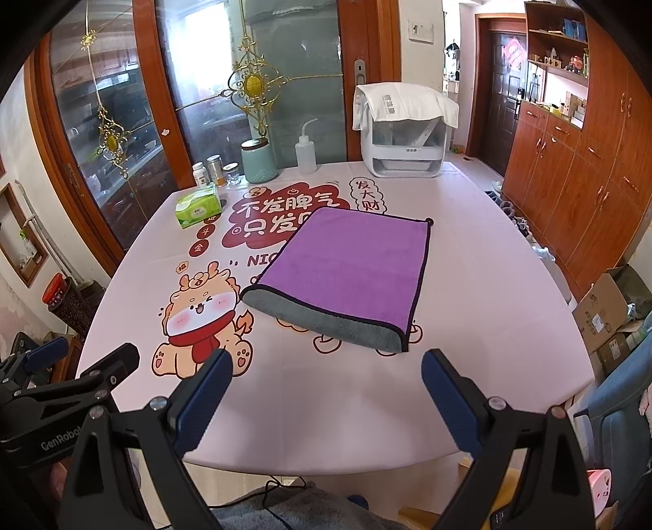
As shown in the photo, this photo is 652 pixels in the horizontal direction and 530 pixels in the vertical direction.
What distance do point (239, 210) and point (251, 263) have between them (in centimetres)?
23.9

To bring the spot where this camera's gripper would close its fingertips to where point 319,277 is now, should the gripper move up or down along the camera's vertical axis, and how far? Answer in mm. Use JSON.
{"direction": "up", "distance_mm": 41}

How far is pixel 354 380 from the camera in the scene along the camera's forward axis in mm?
337

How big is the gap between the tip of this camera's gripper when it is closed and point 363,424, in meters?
0.233

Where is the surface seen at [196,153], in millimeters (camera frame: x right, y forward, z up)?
(-499, 771, 486)

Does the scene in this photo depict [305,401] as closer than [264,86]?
Yes

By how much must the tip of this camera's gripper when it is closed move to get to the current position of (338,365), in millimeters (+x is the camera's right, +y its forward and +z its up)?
(16, 226, -90)

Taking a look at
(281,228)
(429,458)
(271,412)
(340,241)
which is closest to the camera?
(429,458)

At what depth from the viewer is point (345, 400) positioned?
31.9 centimetres

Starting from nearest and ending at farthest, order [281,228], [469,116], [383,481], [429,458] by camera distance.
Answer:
[429,458]
[281,228]
[383,481]
[469,116]

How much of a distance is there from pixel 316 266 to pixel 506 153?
3.119 meters

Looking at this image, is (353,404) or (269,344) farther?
(269,344)

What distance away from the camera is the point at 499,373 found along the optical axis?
1.015 feet

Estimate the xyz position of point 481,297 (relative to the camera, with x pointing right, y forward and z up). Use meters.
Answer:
(0.294, 0.407, -0.033)

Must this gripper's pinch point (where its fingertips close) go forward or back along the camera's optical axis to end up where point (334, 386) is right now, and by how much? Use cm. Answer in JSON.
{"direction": "forward", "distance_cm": 20.4}

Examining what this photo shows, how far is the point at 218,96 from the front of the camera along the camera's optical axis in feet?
2.039

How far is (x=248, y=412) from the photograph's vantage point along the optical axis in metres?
0.312

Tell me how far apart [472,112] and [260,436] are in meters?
3.690

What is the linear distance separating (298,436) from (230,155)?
915 mm

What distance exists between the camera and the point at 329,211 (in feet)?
1.995

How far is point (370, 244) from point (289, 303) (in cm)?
21.4

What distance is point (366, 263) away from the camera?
0.482 meters

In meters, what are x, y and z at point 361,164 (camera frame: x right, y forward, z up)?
(0.122, 0.808, 0.407)

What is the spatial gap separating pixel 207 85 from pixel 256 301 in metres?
0.776

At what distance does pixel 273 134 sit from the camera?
2.532 feet

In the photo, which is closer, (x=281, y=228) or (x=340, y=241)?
(x=340, y=241)

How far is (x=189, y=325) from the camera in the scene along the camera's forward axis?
41.7 centimetres
